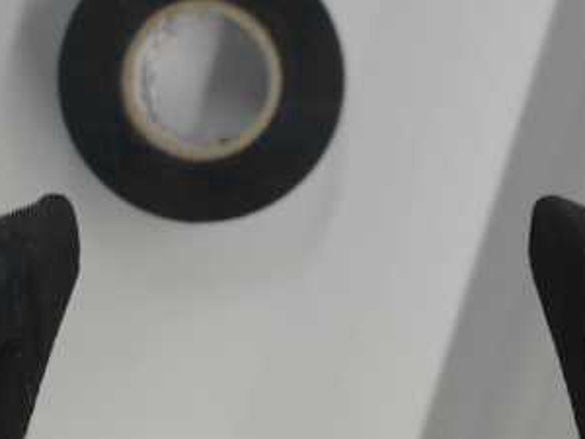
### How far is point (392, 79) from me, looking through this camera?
about 298 mm

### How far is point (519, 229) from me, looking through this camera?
about 302 mm

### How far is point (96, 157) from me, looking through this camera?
about 283 mm

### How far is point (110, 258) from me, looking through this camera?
about 304 mm

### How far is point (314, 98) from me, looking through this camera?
about 282 mm

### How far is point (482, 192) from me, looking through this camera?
about 301 mm

